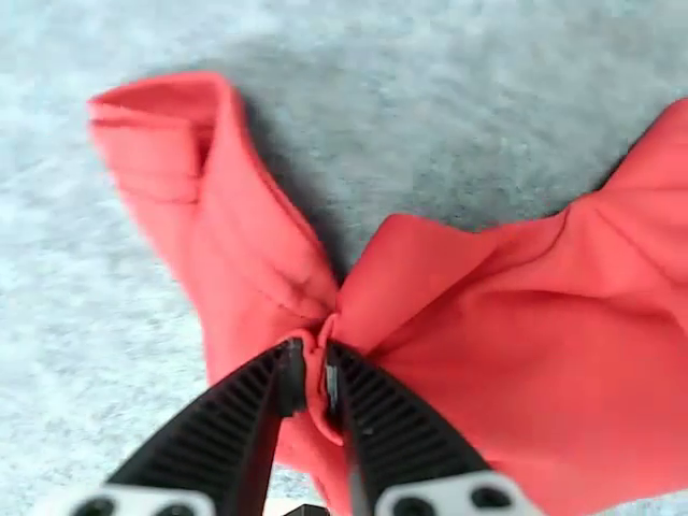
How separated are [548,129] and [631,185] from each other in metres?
0.030

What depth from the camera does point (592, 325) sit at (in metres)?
0.153

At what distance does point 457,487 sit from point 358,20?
11.9 cm

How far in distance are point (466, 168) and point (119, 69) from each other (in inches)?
4.38

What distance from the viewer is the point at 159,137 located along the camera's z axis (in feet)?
0.434

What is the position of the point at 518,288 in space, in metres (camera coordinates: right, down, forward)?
(0.057, 0.011, 0.149)

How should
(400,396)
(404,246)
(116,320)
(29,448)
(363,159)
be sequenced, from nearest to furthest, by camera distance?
(400,396) → (404,246) → (363,159) → (116,320) → (29,448)

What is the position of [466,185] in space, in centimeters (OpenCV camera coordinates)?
(4.5, -2.3, 16.5)

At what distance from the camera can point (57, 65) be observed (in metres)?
0.145

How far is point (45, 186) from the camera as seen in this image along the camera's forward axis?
166 mm

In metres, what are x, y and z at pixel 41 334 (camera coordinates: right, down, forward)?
(-0.120, 0.033, 0.202)

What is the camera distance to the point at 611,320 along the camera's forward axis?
0.501 ft

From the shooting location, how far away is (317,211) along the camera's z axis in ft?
0.558

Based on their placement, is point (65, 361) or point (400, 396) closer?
point (400, 396)

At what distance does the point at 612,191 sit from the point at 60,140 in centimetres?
16.9

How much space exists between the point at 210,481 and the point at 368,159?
11.0cm

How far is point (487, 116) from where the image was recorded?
152 millimetres

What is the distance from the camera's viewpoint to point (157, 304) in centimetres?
19.3

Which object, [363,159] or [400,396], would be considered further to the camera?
[363,159]

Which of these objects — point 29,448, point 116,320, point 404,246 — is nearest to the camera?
point 404,246

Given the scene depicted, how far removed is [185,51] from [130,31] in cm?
1.6

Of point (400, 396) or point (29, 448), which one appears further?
point (29, 448)

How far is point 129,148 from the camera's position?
0.134 metres
